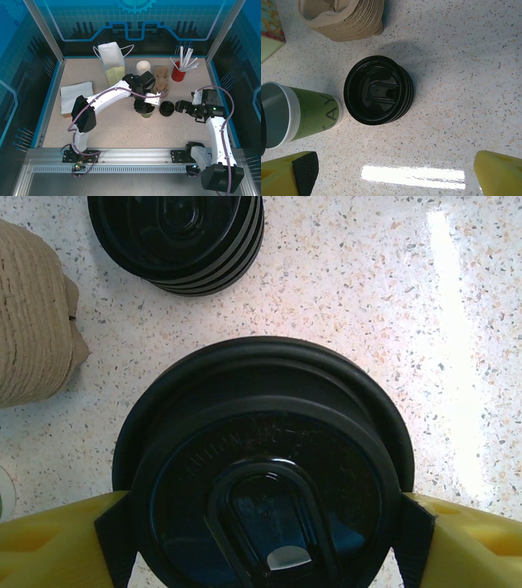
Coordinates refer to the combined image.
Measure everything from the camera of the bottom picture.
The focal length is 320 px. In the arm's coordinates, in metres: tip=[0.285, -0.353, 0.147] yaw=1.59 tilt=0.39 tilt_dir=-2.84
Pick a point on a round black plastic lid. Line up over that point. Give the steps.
Round black plastic lid: at (261, 465)
Spot straight below the gripper: (265, 508)
Error right in the picture ≈ 0.001 m
Error up in the picture ≈ 0.017 m
Picture right, in the arm's axes = (cos(yaw), sin(yaw)) = (cos(1.59), sin(1.59)) = (-0.019, 1.000)
Picture up, in the arm's axes = (-sin(yaw), cos(yaw)) = (-1.000, -0.019)
Move = error right · picture right + error up · picture up = 0.001 · (-0.019, 1.000) + 0.017 · (-1.000, -0.019) = (-0.017, 0.001) m
Target = tip + move = (0.285, -0.353) + (-0.017, 0.001) = (0.268, -0.352) m
Distance to move = √((-0.017)² + 0.001²) = 0.017 m
Lined up before the move (within 0.02 m)? 0.017 < 0.02, so yes
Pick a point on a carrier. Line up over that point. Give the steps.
Carrier: at (32, 318)
Spot straight below the gripper: (265, 508)
Error right in the picture ≈ -0.126 m
Error up in the picture ≈ 0.064 m
Picture right, in the arm's axes = (cos(yaw), sin(yaw)) = (cos(1.59), sin(1.59)) = (-0.019, 1.000)
Picture up, in the arm's axes = (-sin(yaw), cos(yaw)) = (-1.000, -0.019)
Move = error right · picture right + error up · picture up = -0.126 · (-0.019, 1.000) + 0.064 · (-1.000, -0.019) = (-0.062, -0.127) m
Target = tip + move = (0.285, -0.353) + (-0.062, -0.127) = (0.223, -0.480) m
Distance to move = √((-0.062)² + (-0.127)²) = 0.141 m
Lined up before the move (within 0.02 m)? 0.141 ≥ 0.02, so no
